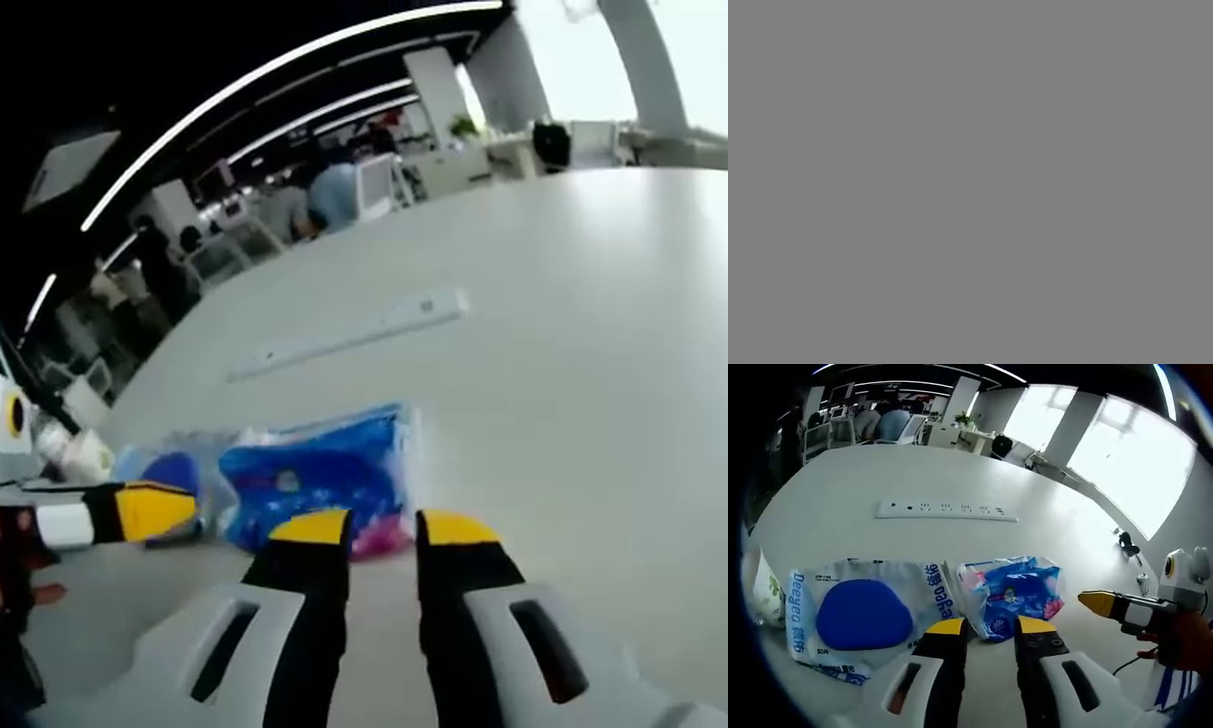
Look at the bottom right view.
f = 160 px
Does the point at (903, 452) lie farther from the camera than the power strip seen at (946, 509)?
Yes
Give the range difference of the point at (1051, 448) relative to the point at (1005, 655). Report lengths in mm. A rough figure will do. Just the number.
2232
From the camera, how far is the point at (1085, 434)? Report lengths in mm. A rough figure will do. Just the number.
1746
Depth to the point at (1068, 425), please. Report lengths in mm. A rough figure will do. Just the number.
1930
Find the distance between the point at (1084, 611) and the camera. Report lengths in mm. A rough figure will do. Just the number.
237
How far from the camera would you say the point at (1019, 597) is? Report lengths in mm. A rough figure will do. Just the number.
190
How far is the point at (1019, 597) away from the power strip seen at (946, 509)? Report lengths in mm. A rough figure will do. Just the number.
209
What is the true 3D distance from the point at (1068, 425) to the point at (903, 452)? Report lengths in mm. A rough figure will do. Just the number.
2969
